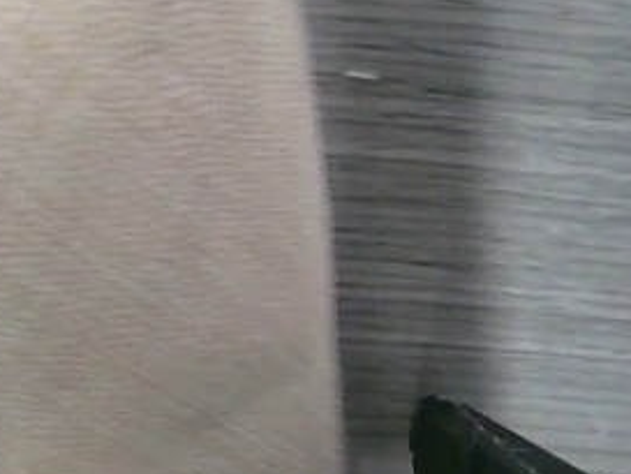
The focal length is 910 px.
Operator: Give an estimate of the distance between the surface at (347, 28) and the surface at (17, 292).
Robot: 2.4 inches
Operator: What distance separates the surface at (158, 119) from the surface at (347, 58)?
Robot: 1.4 inches
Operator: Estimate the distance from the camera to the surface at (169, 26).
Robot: 4.5 inches
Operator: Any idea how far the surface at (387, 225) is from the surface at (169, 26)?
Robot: 1.9 inches
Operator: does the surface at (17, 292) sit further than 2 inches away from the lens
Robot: yes
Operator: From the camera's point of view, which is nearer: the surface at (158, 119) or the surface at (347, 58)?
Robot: the surface at (158, 119)
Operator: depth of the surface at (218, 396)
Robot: 4.7 inches
